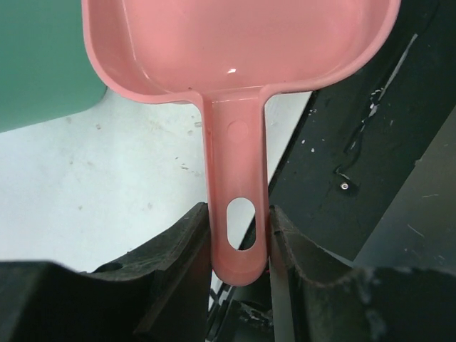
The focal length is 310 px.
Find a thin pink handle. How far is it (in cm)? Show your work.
Position in the image: (232, 115)
Edges: (208, 191), (267, 188)
Span in pixels = √((267 - 208)² + (191 - 188)²) = 59 px
Real span ≈ 2.5 cm
Distance from the camera = focal length · real span / span in pixels = 310 · 2.5 / 59 = 13.1 cm
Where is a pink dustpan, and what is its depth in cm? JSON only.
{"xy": [215, 53], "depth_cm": 16.0}
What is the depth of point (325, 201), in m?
0.375
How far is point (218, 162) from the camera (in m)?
0.133
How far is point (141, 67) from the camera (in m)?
0.165
